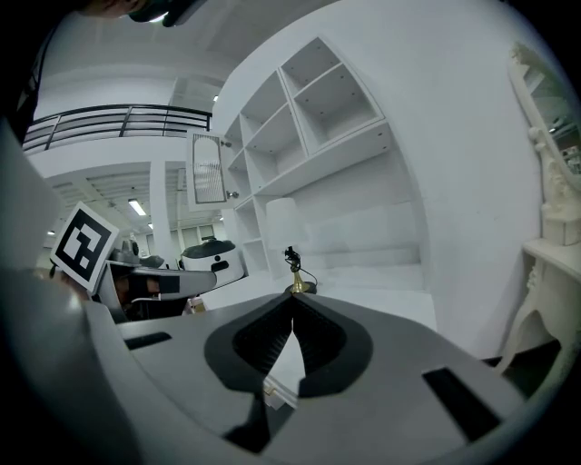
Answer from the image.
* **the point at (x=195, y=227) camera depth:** 472 cm.
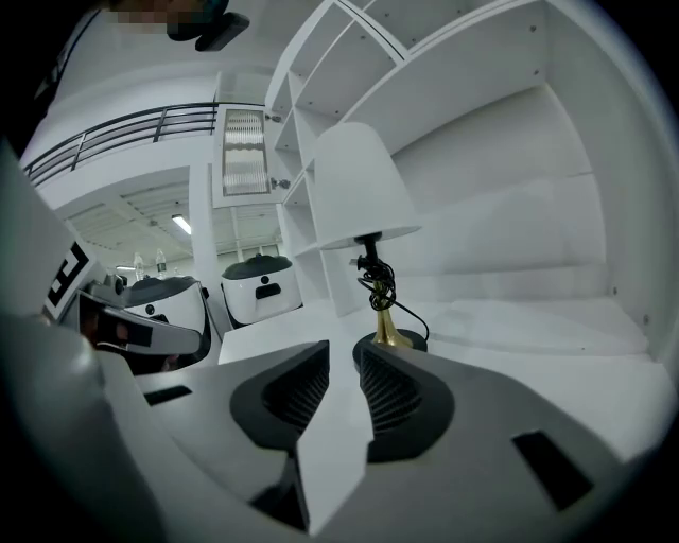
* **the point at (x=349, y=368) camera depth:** 25 cm.
